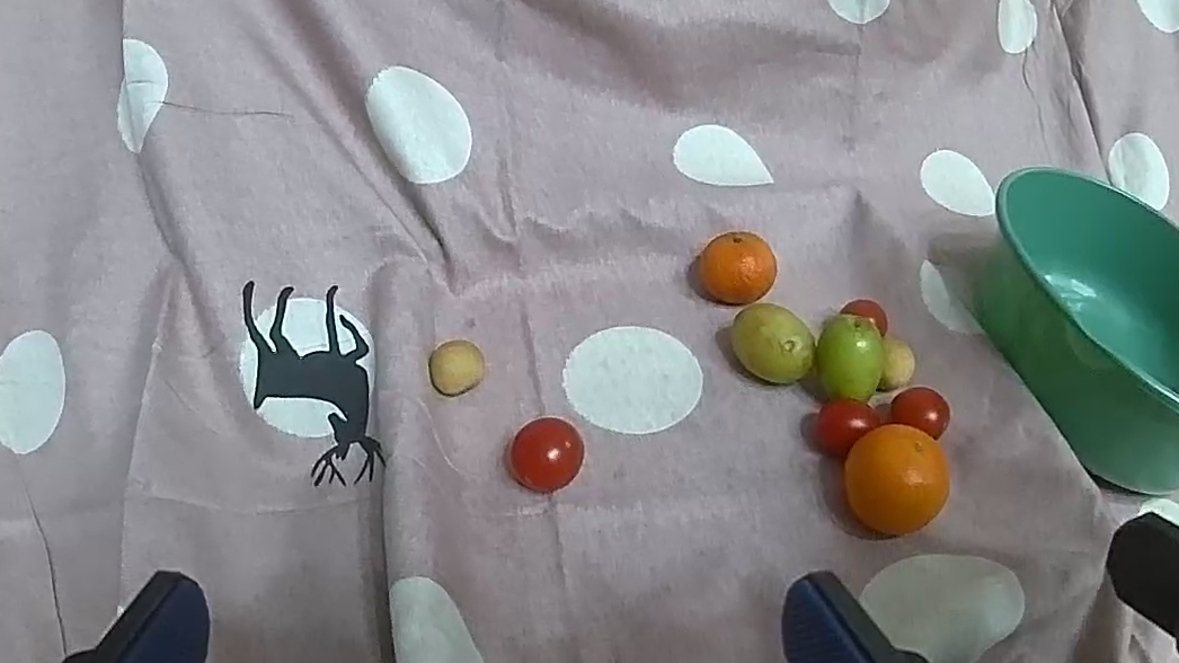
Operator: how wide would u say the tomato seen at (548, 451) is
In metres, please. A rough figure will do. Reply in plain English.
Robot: Measured across, the tomato seen at (548, 451) comes to 0.03 m.
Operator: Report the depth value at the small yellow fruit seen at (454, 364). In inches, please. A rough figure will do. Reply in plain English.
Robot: The estimated depth of the small yellow fruit seen at (454, 364) from the camera is 13 in.
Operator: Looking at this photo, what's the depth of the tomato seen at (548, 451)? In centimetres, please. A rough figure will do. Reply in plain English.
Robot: Seen from the camera, the tomato seen at (548, 451) lies at a depth of 28 cm.
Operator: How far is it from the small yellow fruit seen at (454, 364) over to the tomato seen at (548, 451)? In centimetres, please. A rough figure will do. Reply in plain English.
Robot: In the real scene, the small yellow fruit seen at (454, 364) and the tomato seen at (548, 451) are separated by 7 cm, point to point.
